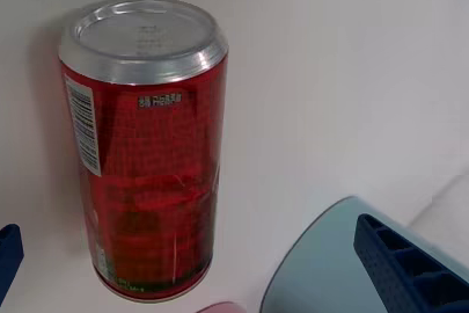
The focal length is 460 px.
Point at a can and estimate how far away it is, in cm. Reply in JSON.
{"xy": [144, 146], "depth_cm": 13.2}
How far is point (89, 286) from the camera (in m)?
0.222
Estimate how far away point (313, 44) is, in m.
0.255
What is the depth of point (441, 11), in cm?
36.1
